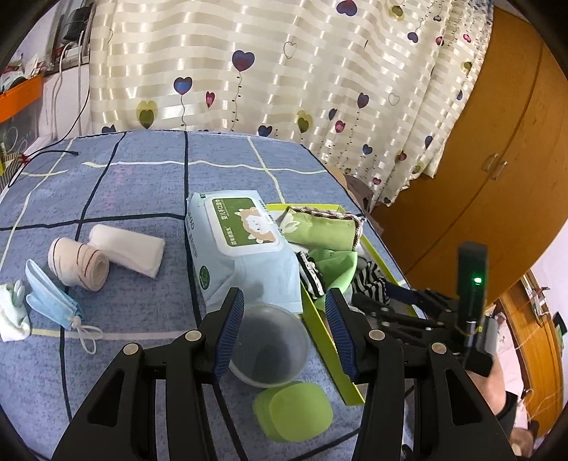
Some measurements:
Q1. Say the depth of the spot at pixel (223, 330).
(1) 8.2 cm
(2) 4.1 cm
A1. (1) 8.2 cm

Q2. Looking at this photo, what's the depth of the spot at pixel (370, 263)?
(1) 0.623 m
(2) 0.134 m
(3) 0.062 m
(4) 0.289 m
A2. (4) 0.289 m

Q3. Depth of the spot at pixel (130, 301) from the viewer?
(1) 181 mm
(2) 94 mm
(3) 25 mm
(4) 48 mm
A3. (1) 181 mm

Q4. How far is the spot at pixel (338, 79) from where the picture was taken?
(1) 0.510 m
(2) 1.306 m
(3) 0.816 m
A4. (1) 0.510 m

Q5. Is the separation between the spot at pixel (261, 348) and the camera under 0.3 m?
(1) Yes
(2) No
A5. (1) Yes

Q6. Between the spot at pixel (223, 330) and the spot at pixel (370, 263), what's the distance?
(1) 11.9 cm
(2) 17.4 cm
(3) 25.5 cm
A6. (3) 25.5 cm

